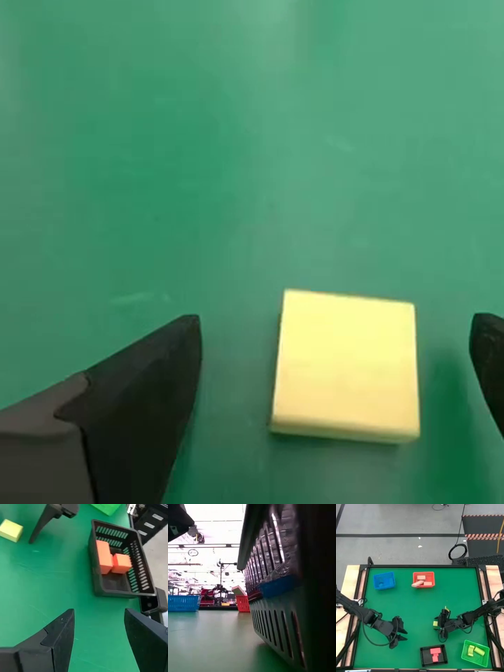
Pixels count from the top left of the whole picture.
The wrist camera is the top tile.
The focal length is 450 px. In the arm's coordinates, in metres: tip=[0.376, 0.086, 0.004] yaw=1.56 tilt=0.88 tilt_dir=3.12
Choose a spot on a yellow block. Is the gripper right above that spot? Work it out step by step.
Yellow block: at (345, 363)
Going straight down, the gripper lands at: (335, 331)
Offset right in the image ≈ 0.000 m
Offset up in the image ≈ -0.011 m
Image right, in the arm's axes = (cos(yaw), sin(yaw)) = (cos(1.56), sin(1.56)) = (0.011, 1.000)
Image up, in the arm's axes = (-sin(yaw), cos(yaw)) = (-1.000, 0.011)
Move = offset right × image right + offset up × image up = 0.000 × (0.011, 1.000) + (-0.011) × (-1.000, 0.011) = (0.011, 0.000) m
Goal = tip + move = (0.376, 0.086) + (0.011, 0.000) = (0.387, 0.086) m
Length of the move = √(0.011² + 0.000²) = 0.011 m
Lined up (within 0.02 m)? 0.011 < 0.02, so yes
